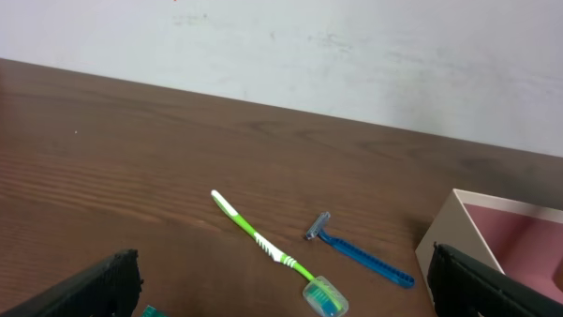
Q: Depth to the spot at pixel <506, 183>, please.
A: 51.8 centimetres.
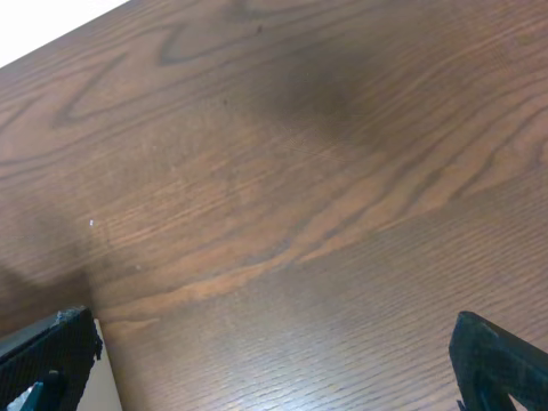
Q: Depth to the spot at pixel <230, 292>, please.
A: 33.7 centimetres.
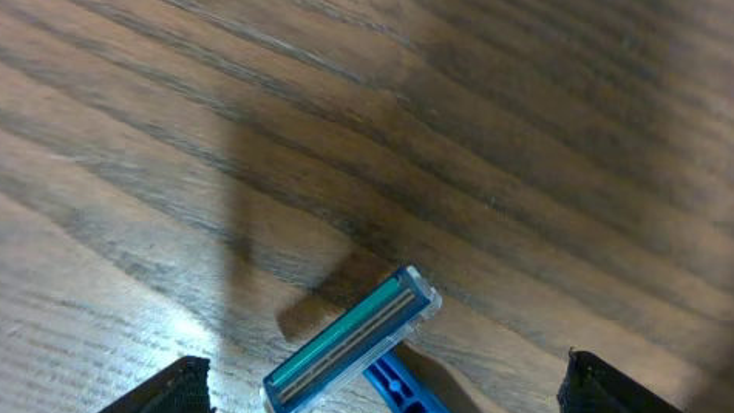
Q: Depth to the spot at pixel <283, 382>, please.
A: 10.6 centimetres.
